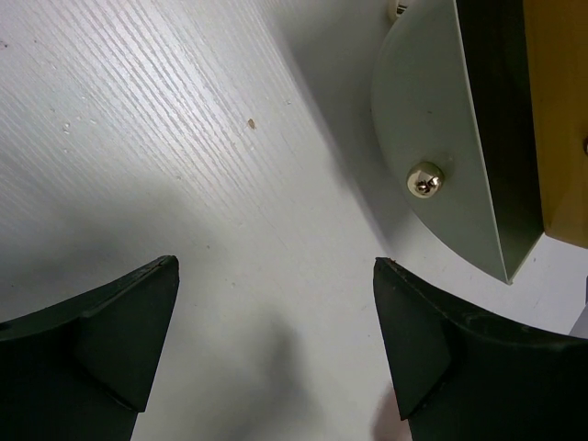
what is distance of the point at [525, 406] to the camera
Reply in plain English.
Estimated at 57 millimeters.

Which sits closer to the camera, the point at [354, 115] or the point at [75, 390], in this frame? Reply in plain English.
The point at [75, 390] is in front.

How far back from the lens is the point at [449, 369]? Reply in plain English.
I'd estimate 78 millimeters.

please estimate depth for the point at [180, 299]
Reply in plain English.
Depth: 225 millimeters.

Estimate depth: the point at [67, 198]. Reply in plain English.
175 millimeters from the camera.

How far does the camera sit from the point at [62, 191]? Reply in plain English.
Roughly 174 millimeters.

